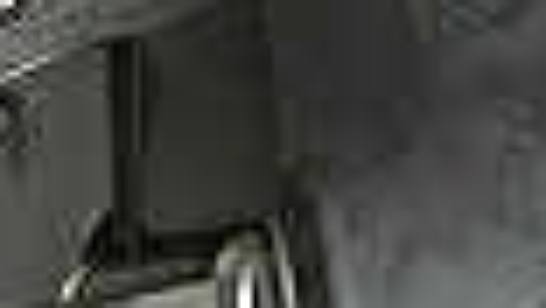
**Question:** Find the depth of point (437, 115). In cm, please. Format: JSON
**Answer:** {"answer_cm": 45.6}

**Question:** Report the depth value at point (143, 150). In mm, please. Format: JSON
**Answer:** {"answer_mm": 621}

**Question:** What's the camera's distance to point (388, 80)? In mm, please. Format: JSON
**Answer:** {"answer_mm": 477}

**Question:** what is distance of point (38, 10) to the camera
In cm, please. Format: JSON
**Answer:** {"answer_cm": 103.6}

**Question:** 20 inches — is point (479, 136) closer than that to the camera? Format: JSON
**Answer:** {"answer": true}

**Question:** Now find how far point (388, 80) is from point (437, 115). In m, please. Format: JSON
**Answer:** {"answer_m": 0.047}

